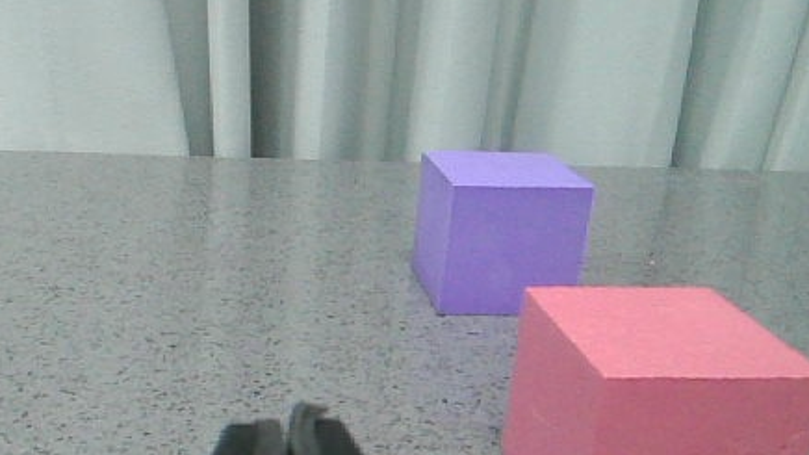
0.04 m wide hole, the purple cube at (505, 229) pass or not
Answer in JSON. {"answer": false}
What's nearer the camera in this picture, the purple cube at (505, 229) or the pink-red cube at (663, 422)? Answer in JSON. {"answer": "pink-red cube"}
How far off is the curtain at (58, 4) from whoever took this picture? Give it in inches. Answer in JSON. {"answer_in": 24.0}
